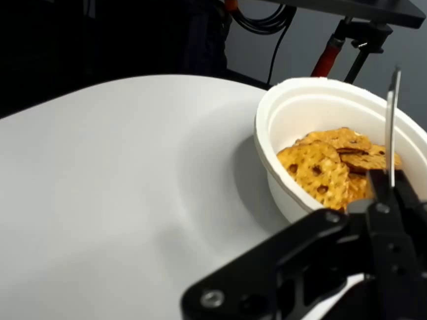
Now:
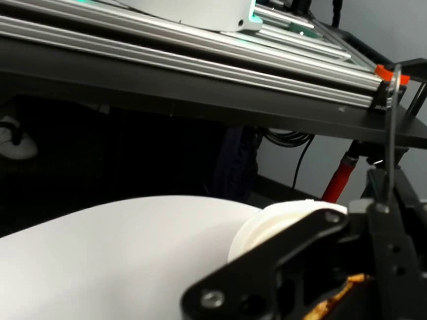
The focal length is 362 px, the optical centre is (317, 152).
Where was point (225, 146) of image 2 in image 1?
[192, 38]
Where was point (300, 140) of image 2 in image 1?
[276, 27]
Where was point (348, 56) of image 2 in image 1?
out of view
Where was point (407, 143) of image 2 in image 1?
[395, 21]
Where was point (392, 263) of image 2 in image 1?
on the gripper
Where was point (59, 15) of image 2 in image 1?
out of view
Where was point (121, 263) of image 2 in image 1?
[138, 133]
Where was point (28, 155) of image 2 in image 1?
out of view
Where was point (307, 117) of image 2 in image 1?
out of view
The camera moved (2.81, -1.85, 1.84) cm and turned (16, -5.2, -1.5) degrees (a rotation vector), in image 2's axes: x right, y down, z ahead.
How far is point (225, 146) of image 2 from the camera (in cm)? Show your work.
In image 1: (192, 38)
Lens distortion: small
Without the rotation = (192, 38) rotated by (-16, 5.2, 1.5) degrees = (234, 142)
Disparity in x = 234 − 225 = 9 px, too small to triangulate
Depth by eye ≈ 129.8 cm
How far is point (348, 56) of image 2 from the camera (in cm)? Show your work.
In image 1: out of view, so can't triangulate
Depth by eye ≈ 46.5 cm
